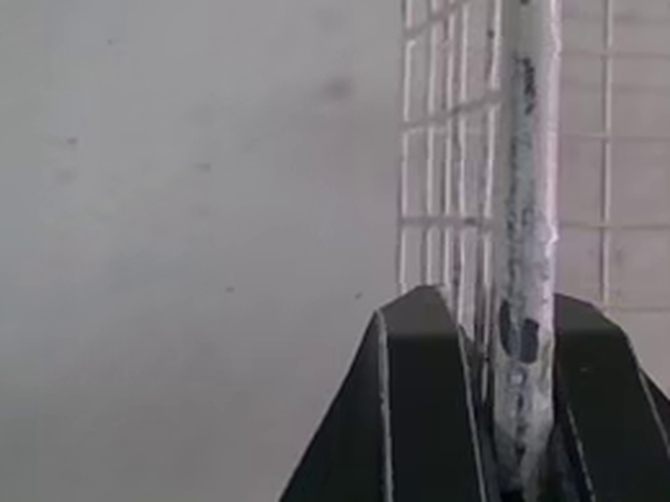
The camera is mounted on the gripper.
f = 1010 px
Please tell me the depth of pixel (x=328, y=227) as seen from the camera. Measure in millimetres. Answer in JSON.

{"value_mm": 174}

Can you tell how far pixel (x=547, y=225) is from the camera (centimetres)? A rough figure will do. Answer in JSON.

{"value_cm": 7}

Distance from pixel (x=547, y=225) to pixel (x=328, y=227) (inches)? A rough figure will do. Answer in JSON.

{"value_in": 4}

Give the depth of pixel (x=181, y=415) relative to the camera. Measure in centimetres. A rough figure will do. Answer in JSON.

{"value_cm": 17}

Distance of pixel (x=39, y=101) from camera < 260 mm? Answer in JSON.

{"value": true}

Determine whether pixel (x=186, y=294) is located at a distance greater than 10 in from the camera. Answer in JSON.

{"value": false}

